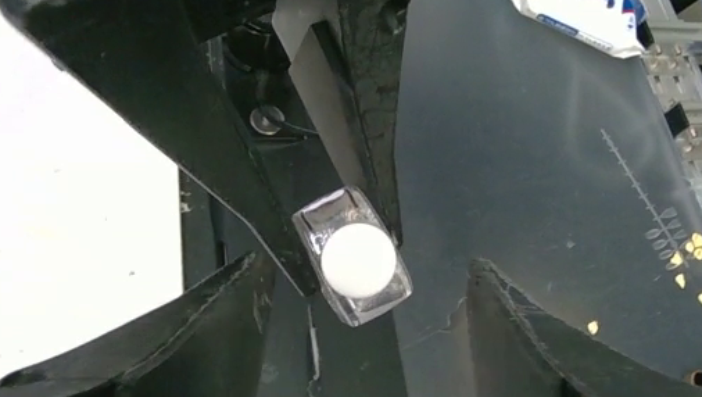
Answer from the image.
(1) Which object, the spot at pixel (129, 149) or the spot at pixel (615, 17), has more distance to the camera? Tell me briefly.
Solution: the spot at pixel (615, 17)
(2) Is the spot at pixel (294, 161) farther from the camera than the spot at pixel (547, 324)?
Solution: Yes.
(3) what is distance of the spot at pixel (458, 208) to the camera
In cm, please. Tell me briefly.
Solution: The camera is 56.9 cm from the spot at pixel (458, 208).
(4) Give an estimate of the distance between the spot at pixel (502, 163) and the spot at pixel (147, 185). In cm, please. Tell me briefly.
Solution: Approximately 33.7 cm.
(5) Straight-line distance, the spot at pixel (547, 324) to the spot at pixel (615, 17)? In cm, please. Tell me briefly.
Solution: Roughly 68.0 cm.
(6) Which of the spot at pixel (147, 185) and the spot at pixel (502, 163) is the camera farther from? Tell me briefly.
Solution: The spot at pixel (502, 163), it's more distant.
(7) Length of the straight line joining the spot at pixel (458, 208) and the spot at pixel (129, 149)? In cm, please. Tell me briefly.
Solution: Around 29.9 cm, point to point.
